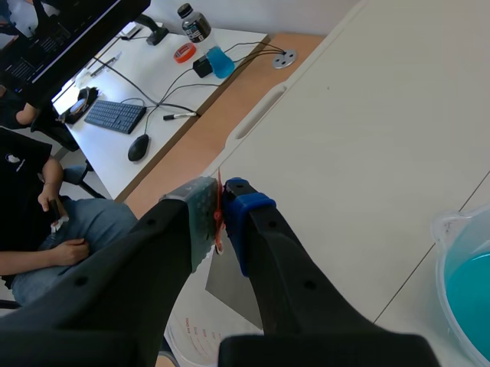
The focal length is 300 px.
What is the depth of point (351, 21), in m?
0.429
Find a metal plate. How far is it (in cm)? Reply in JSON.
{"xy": [281, 61], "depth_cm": 83.9}
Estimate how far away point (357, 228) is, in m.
0.273
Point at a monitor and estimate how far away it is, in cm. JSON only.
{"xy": [50, 37], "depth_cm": 103.3}
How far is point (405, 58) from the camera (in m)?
0.349
